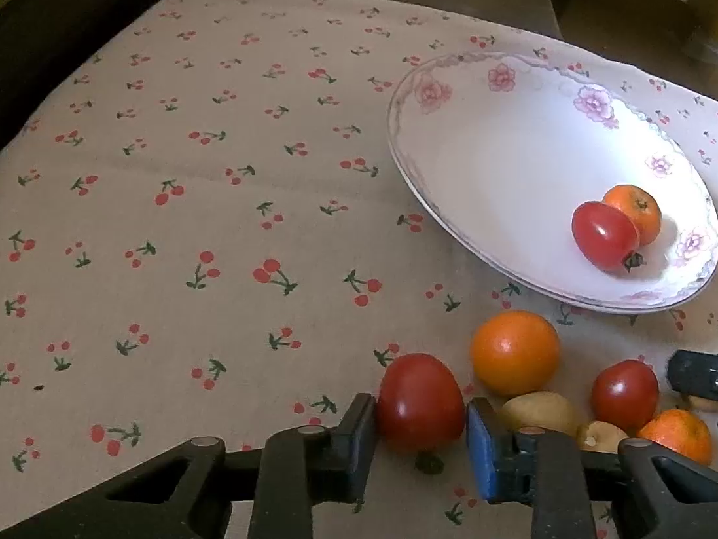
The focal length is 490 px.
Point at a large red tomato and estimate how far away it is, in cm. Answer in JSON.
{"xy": [419, 402], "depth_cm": 14.6}
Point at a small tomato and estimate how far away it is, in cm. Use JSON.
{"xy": [625, 395], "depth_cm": 18.2}
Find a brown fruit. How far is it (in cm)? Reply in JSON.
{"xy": [538, 412], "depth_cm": 16.7}
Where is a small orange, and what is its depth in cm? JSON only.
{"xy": [635, 203], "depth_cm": 23.2}
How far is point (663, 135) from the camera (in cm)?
27.3
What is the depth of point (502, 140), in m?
0.270
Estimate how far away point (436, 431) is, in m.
0.146
